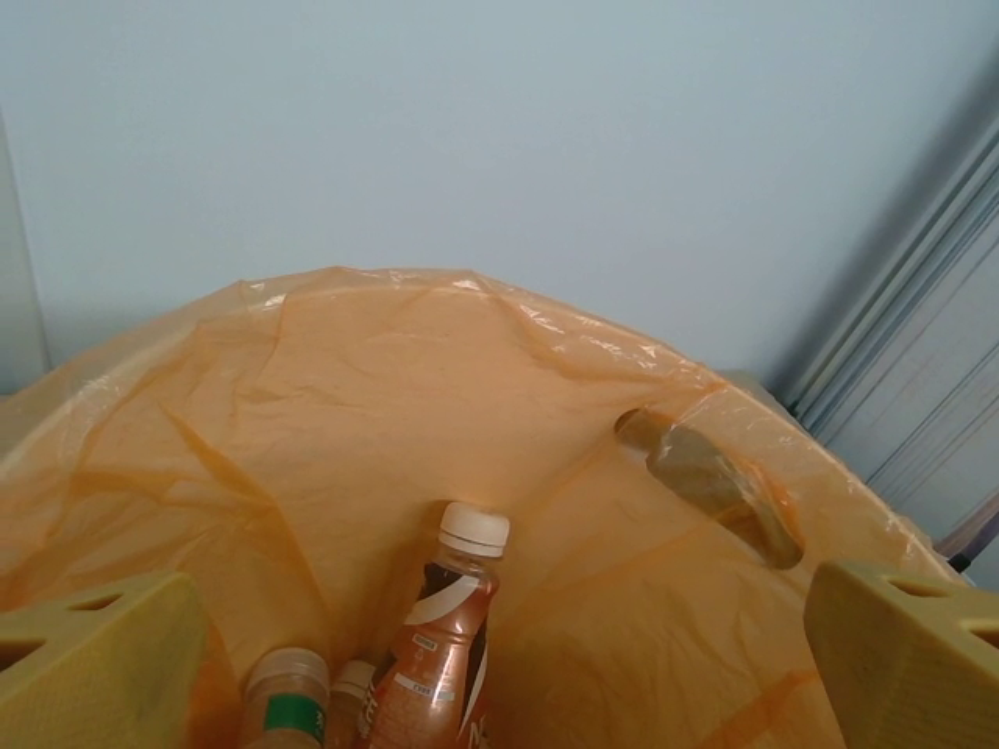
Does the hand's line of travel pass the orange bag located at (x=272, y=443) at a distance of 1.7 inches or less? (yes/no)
no
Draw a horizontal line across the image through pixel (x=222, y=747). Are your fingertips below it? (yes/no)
no
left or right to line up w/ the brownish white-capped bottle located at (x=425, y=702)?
left
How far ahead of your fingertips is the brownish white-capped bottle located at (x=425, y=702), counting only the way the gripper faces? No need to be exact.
roughly 0.11 meters
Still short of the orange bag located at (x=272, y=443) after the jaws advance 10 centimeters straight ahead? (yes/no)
yes
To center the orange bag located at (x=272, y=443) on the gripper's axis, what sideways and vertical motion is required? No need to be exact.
0.09 meters to the left, 0.06 meters down
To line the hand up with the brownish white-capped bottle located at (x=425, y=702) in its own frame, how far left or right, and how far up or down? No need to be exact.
0.03 meters to the left, 0.18 meters down
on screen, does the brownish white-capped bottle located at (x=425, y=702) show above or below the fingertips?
below
